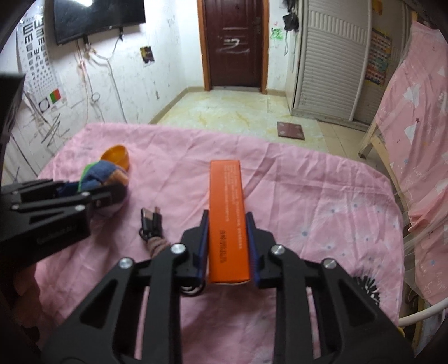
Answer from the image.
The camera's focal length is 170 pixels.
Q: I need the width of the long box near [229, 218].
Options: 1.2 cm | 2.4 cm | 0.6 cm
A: 2.4 cm
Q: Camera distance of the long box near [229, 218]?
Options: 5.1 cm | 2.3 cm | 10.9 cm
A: 10.9 cm
